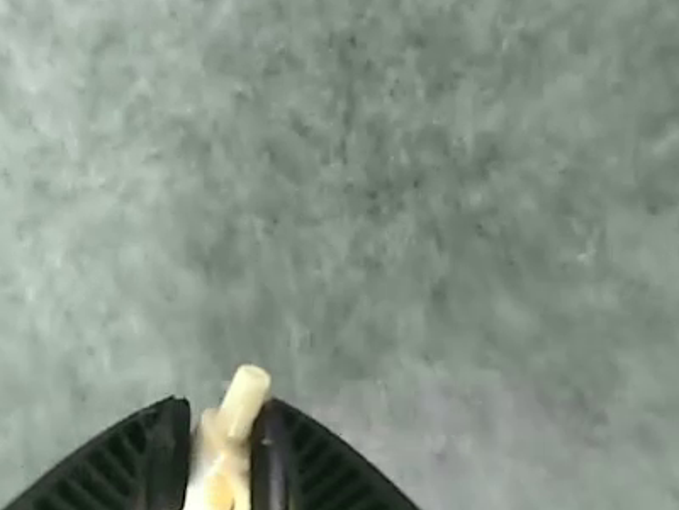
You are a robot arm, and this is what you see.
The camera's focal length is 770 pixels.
The distance between the lens and the cream pen at pixel (226, 436) is 4.9 in.
From where the picture was taken, pixel (165, 470) is about 4.4 in away.
From the lens, pixel (576, 396) is about 5.6 in away.
Pixel (165, 470) and the cream pen at pixel (226, 436) are 0.6 in apart.
distance from pixel (352, 45) to pixel (567, 2) is roughly 1.3 in
